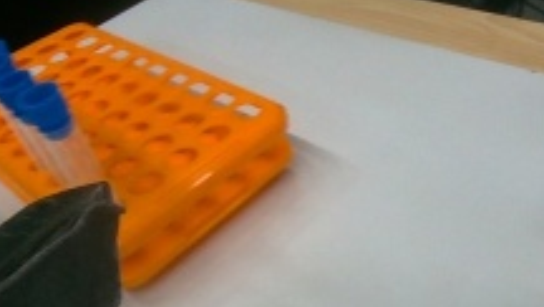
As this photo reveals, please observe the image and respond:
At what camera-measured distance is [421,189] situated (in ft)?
0.966

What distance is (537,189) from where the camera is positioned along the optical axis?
275 mm

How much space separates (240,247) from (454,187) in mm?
120

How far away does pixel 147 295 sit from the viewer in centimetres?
28.2

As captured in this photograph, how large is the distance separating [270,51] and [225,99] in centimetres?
13.6

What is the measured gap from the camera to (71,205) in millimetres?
81

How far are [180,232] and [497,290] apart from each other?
15.6 cm

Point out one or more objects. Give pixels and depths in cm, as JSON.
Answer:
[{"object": "orange rack", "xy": [152, 127], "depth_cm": 31.3}]

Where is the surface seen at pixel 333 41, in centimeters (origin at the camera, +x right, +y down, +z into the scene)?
(5.0, -9.0, 44.1)

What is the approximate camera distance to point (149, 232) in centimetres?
26.0

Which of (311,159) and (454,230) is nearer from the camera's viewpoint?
(454,230)

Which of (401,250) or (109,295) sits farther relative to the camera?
(401,250)

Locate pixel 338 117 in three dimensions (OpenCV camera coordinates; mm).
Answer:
(45, -24, 363)

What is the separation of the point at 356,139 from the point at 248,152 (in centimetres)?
8.4

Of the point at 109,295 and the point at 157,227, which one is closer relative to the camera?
the point at 109,295

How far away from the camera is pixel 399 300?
0.802 feet

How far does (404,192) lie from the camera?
29.6cm

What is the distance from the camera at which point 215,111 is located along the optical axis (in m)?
0.312
